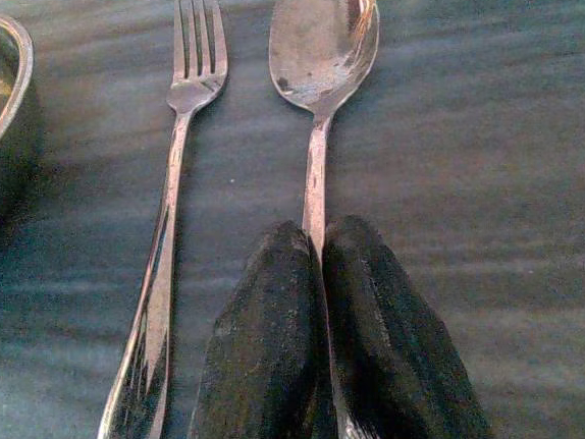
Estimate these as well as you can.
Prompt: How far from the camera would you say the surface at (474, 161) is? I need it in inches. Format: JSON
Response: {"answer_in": 4.5}

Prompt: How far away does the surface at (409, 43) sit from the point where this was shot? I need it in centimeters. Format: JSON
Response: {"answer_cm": 14.1}

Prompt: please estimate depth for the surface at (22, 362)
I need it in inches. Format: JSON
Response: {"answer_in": 4.5}

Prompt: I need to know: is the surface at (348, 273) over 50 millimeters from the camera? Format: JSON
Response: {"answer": true}

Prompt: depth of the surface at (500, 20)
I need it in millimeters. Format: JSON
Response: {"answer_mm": 138}

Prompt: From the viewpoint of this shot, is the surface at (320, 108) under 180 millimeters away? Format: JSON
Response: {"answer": true}

